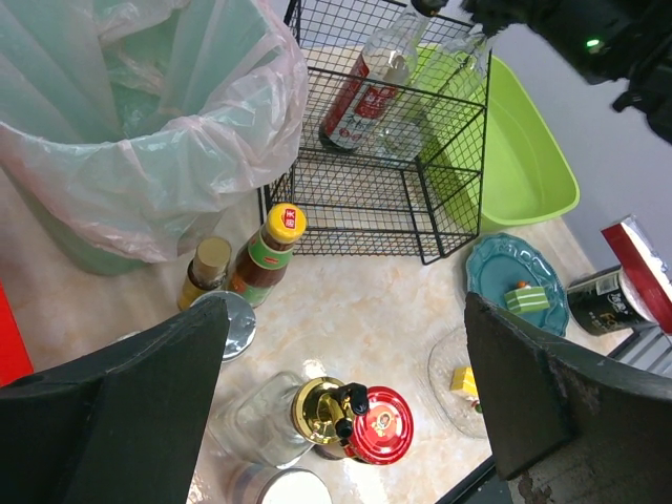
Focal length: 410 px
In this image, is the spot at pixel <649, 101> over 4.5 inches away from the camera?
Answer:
yes
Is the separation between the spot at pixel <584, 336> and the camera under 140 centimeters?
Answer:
yes
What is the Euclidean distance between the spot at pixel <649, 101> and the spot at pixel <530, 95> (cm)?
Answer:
68 centimeters
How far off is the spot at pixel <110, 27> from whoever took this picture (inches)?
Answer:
15 inches
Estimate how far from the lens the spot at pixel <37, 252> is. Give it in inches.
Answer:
17 inches
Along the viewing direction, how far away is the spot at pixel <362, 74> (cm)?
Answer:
48 centimeters
